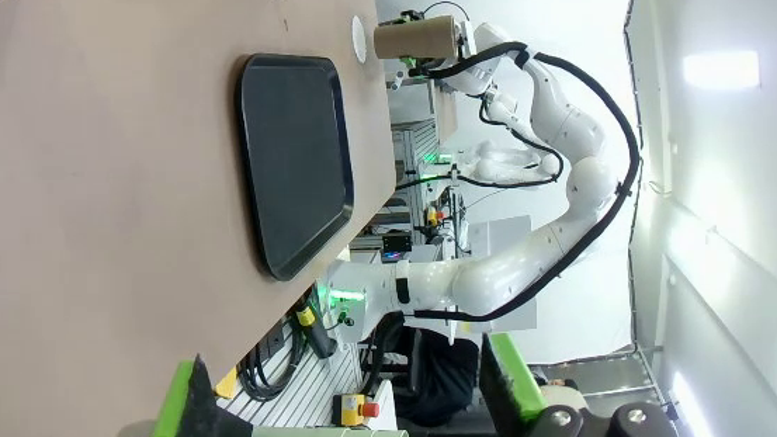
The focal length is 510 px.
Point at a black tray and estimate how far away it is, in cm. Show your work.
Location: (292, 128)
Edges: (283, 56), (309, 259)
Span in pixels = sqrt((309 - 283)^2 + (259 - 56)^2) = 205 px
Real span: about 26.1 cm
Distance = focal length * real span / span in pixels = 510 * 26.1 / 205 = 64.9 cm
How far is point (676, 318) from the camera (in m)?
3.299
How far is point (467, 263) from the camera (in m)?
1.064
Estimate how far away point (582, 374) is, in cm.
364.0
